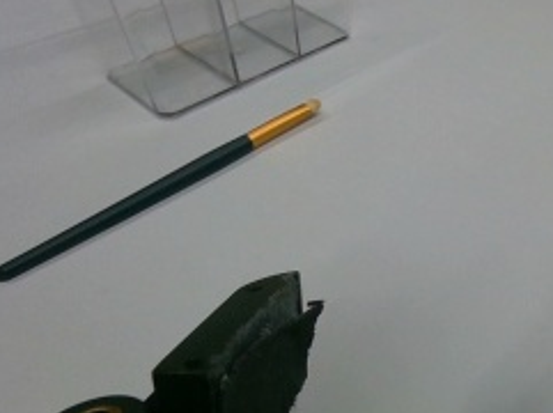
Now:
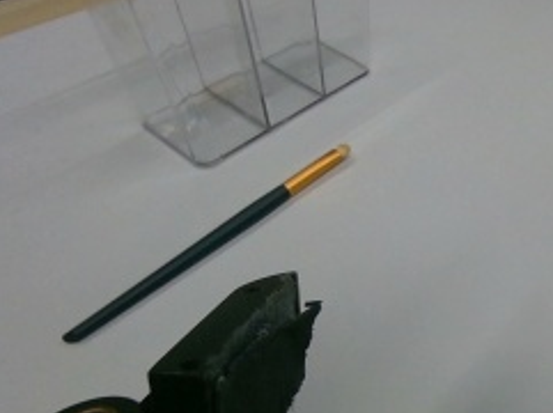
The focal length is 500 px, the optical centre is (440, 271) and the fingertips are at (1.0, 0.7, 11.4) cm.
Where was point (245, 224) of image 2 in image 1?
[202, 172]
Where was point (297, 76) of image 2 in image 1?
[273, 38]
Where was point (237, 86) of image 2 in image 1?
[209, 44]
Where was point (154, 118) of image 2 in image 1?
[119, 71]
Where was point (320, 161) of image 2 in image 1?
[287, 114]
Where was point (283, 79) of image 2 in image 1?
[259, 39]
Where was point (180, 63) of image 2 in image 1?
[150, 22]
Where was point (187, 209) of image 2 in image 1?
[143, 158]
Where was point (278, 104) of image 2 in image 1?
[251, 62]
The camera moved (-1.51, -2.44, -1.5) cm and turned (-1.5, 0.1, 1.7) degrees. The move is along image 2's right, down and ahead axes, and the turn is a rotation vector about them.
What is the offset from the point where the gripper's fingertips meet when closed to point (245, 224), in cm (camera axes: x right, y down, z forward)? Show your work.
Match in image 1: (202, 172)
Lens distortion: small
With the camera's turn undone = (202, 172) rotated by (1.5, -0.1, -1.7) degrees = (197, 165)
Parallax in y = 165 - 224 = -59 px
Pixels from centre = 165 - 271 = -106 px
Depth = (focal length * move down - pixels from centre * move ahead) / parallax = (500 * (-2.44) - (-106) * (-1.5)) / (-59) = (-1220 - 159) / (-59) = -1379 / (-59) = 23.4 cm
Right of the camera = (x - centre x) * depth / focal length = (245 - 440) * 23.4 / 500 = -9.1 cm
Down from the camera = (y - centre y) * depth / focal length = (224 - 271) * 23.4 / 500 = -2.2 cm
Offset = (right, down, depth) - fingertips = (-9.1, -2.2, 23.4) - (1.0, 0.7, 11.4) = (-10.1, -2.9, 12.0) cm
Between the fingers? no
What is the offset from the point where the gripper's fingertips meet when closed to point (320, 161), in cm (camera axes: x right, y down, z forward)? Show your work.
Match in image 1: (287, 114)
Lens distortion: small
With the camera's turn undone = (287, 114) rotated by (1.5, -0.1, -1.7) degrees = (280, 104)
Parallax in y = 104 - 161 = -57 px
Pixels from centre = 104 - 271 = -167 px
Depth = (focal length * move down - pixels from centre * move ahead) / parallax = (500 * (-2.44) - (-167) * (-1.5)) / (-57) = (-1220 - 250.5) / (-57) = -1470.5 / (-57) = 25.8 cm
Right of the camera = (x - centre x) * depth / focal length = (320 - 440) * 25.8 / 500 = -6.2 cm
Down from the camera = (y - centre y) * depth / focal length = (161 - 271) * 25.8 / 500 = -5.7 cm
Offset = (right, down, depth) - fingertips = (-6.2, -5.7, 25.8) - (1.0, 0.7, 11.4) = (-7.2, -6.4, 14.4) cm
Between the fingers? no
